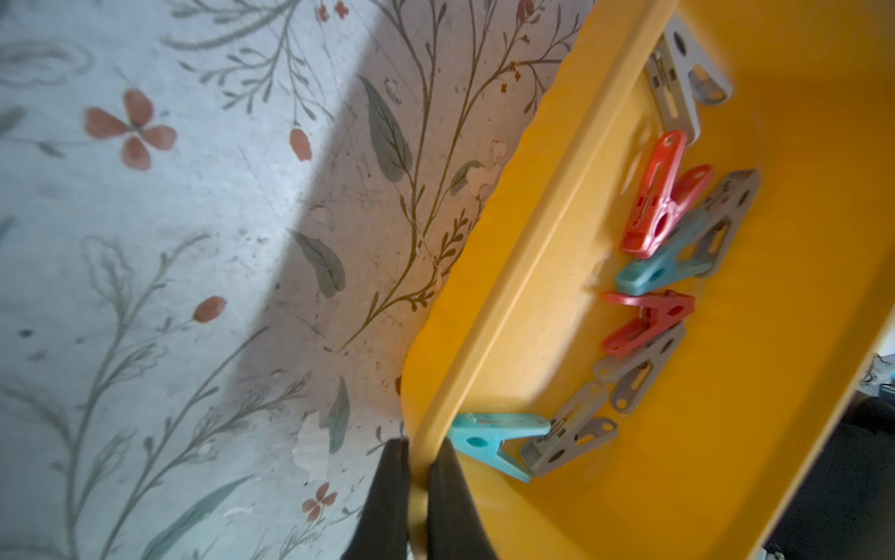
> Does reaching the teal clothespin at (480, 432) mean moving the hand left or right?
right
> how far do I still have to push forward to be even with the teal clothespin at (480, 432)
35 millimetres
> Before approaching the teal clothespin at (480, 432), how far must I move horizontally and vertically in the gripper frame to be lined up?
right by 21 millimetres / down by 35 millimetres
